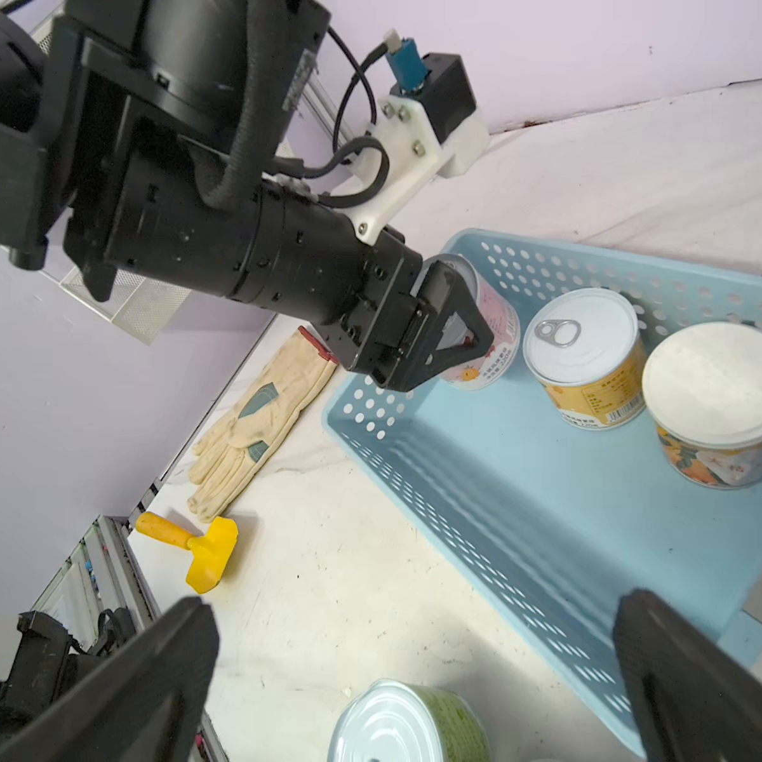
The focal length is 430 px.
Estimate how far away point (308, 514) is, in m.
0.435
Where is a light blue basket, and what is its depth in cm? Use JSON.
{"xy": [560, 512], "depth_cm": 30.0}
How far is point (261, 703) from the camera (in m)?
0.354
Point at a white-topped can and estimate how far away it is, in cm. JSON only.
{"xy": [721, 376], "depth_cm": 21.7}
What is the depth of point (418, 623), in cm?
31.7
